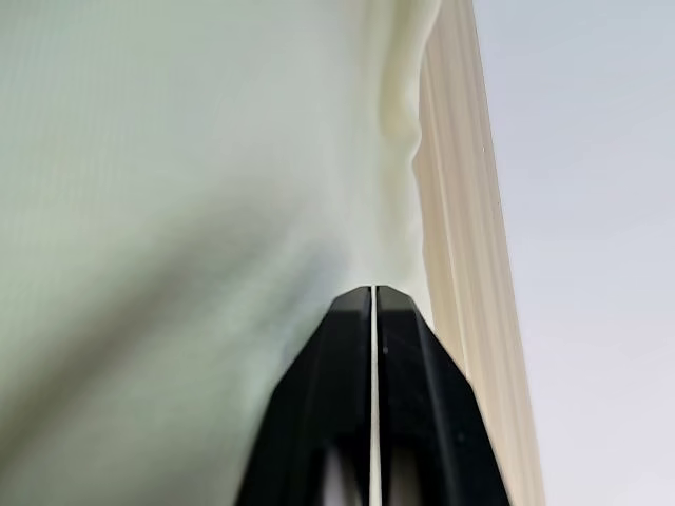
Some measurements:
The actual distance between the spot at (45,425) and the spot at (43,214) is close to two inches.
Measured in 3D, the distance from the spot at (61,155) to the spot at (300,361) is three inches.
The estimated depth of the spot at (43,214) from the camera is three inches.
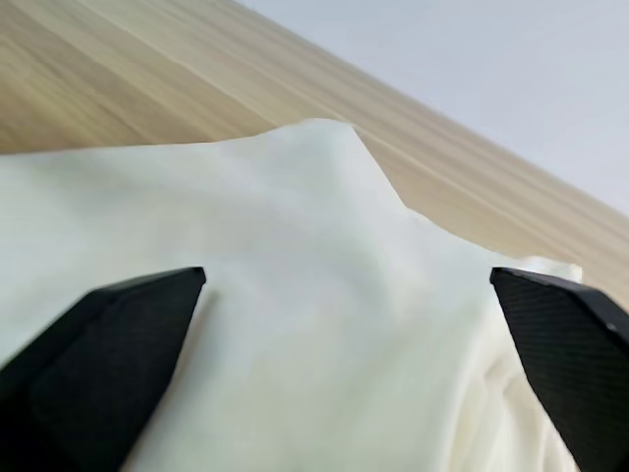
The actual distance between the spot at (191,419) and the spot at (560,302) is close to four inches.
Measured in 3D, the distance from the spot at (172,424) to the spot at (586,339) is four inches.
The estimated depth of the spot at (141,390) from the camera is three inches.
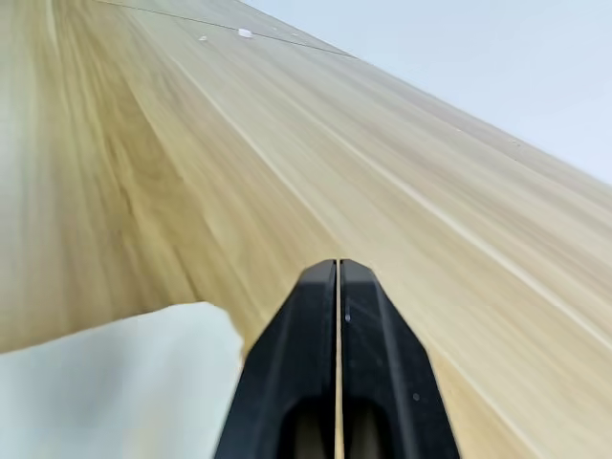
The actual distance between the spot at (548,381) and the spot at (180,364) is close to eight inches.
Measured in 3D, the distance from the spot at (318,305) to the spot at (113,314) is five inches.
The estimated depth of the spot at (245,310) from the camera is six inches.
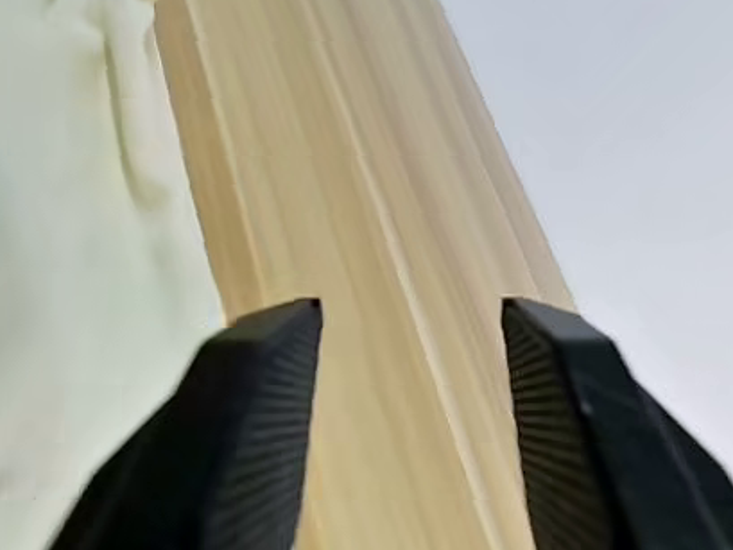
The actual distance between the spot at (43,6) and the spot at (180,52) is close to three inches.
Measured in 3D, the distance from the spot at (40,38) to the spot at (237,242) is four inches.
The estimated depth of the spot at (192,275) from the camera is eight inches.
